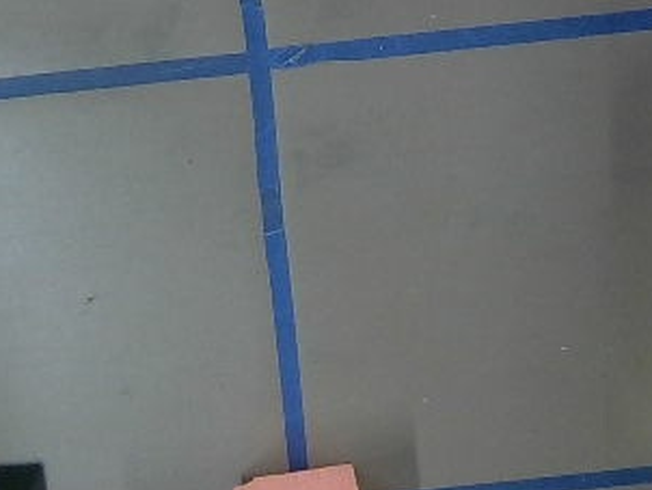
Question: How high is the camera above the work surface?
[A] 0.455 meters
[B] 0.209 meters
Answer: [A] 0.455 meters

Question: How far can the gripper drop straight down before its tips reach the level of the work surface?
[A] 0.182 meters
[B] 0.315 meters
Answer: [B] 0.315 meters

